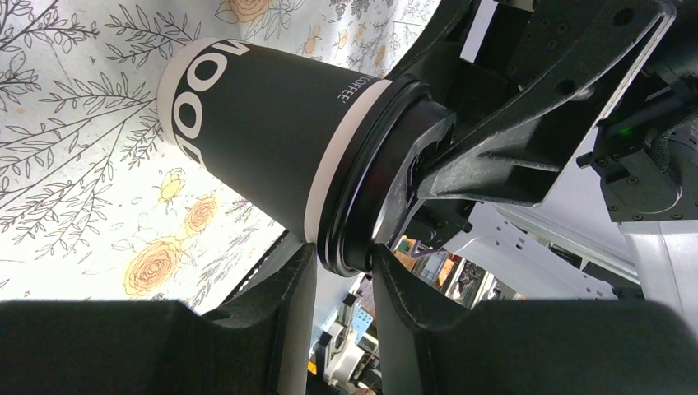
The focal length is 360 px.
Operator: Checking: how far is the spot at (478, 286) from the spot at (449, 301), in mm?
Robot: About 4450 mm, straight-line.
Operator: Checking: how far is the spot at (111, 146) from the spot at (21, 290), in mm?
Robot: About 71 mm, straight-line.
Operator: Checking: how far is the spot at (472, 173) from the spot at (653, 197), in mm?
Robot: About 166 mm, straight-line.
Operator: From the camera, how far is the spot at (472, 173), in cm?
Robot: It's 17.1 cm away.
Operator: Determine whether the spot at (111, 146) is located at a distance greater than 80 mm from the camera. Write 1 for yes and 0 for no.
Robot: 1
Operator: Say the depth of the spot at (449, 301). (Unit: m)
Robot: It's about 0.083 m away.
